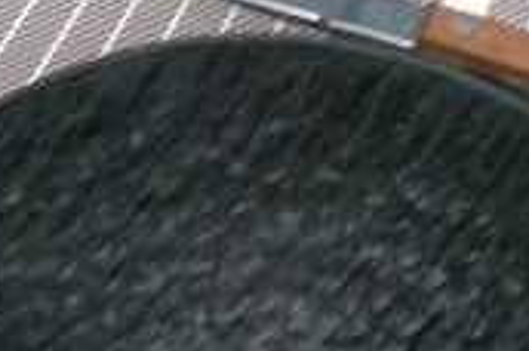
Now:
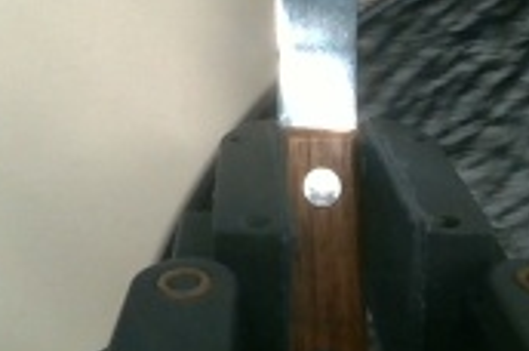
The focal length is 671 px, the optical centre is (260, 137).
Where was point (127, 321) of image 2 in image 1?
on the gripper
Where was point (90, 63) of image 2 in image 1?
out of view
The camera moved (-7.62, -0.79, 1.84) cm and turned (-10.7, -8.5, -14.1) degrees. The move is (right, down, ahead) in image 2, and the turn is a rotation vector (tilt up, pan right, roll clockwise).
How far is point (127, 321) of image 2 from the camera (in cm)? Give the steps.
In image 1: it moves with the camera, so can't triangulate
Estimated depth ≈ 6.4 cm
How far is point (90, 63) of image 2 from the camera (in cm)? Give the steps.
In image 1: out of view, so can't triangulate
Estimated depth ≈ 15.4 cm
